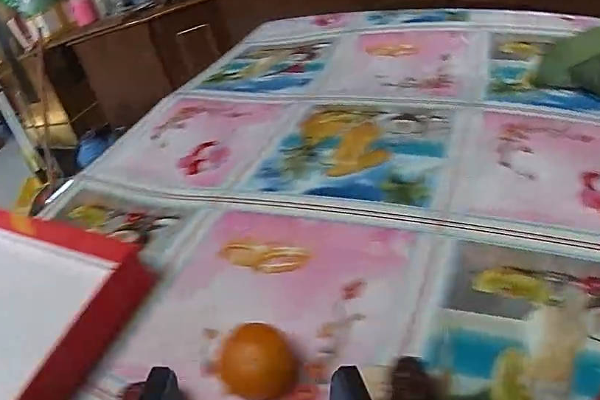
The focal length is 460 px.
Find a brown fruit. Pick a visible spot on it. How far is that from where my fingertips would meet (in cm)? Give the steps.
Where the fingertips would meet: at (255, 391), depth: about 12.9 cm
Brown fruit: at (258, 364), depth: about 17.4 cm
Forward = object depth - fingertip depth = 17.4 - 12.9 = 4.5 cm
Right of the fingertips: about 0.2 cm
Down from the fingertips: about 0.2 cm
Straight-line distance = sqrt(forward^2 + right^2 + down^2) = sqrt(4.5^2 + 0.2^2 + 0.2^2) = 4.5 cm
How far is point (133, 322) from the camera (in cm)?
24.2
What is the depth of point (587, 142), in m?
0.242
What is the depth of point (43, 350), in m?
0.234
